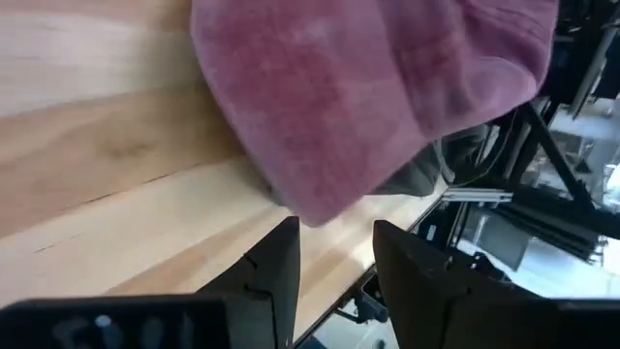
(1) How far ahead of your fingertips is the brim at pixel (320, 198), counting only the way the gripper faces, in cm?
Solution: 7.2 cm
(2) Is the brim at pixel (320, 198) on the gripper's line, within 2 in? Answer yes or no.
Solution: Yes
